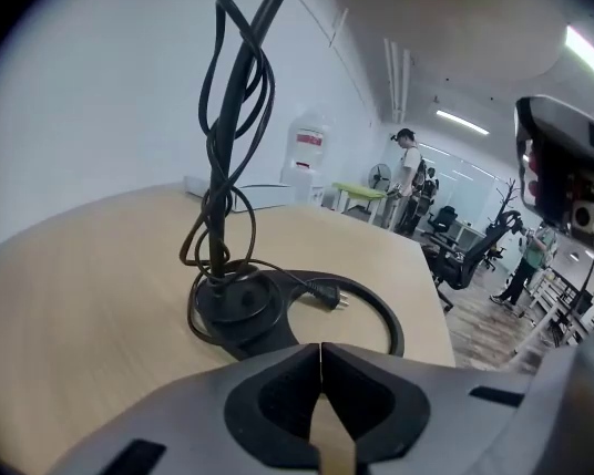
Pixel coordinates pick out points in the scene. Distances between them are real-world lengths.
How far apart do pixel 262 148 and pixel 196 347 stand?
4.007 feet

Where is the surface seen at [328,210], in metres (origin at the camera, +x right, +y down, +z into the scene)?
(0.114, -0.098, 0.601)

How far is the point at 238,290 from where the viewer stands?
0.16 meters

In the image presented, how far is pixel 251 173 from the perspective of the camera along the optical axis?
1110 mm

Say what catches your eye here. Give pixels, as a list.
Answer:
- cord [225, 138]

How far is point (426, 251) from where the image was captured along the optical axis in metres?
1.22

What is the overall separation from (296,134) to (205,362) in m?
1.46

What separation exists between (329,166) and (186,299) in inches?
88.20

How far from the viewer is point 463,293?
1.50 m

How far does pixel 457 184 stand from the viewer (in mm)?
3036

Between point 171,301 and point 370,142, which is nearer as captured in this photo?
point 171,301

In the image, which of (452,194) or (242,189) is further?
(452,194)

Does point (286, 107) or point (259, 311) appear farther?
point (286, 107)

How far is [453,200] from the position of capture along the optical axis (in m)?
3.15

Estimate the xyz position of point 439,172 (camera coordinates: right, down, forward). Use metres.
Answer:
(3.521, -1.778, 3.264)

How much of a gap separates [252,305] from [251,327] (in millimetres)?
23

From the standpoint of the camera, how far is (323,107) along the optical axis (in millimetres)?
1460

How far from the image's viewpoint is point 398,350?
0.402ft
